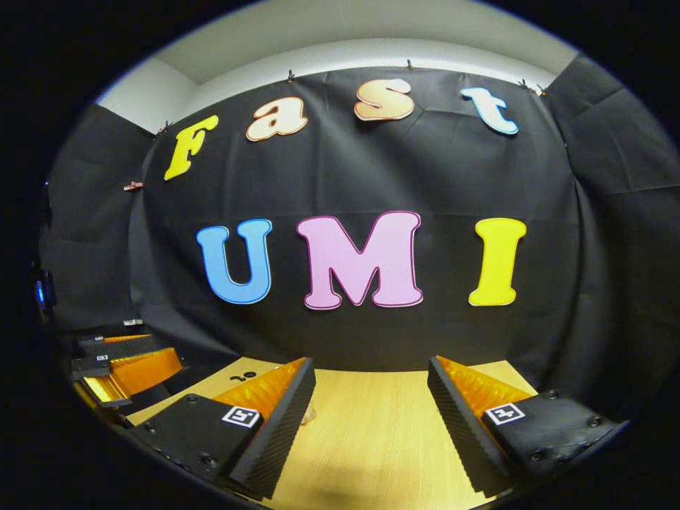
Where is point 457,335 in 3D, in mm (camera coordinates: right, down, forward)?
(358, 285, 602)

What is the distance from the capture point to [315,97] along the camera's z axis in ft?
2.048

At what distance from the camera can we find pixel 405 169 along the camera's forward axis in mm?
591

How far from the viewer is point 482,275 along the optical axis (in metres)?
0.560

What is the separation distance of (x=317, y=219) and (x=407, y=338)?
490 millimetres

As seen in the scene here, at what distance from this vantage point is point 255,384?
100 millimetres

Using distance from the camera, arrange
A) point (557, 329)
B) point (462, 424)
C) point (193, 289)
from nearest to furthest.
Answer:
point (462, 424) → point (557, 329) → point (193, 289)

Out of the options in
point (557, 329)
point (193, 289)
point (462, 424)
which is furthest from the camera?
point (193, 289)

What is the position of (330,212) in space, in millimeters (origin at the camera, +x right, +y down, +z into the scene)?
(-29, -137, 637)

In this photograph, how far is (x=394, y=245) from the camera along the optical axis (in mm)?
610

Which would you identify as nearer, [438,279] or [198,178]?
[438,279]

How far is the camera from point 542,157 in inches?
18.68

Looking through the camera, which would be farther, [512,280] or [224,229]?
[224,229]

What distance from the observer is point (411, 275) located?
60.9 cm

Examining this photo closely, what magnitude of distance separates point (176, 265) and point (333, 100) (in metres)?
0.914

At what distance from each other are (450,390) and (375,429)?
1.725 ft

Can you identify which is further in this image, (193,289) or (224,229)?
(193,289)

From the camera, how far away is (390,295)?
2.054ft

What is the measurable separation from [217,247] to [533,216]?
1.037 metres

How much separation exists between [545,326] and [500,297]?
268 mm

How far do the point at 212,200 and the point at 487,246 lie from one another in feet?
2.951

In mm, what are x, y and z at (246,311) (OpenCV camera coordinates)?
(-338, 221, 743)

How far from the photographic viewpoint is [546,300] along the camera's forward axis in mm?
510
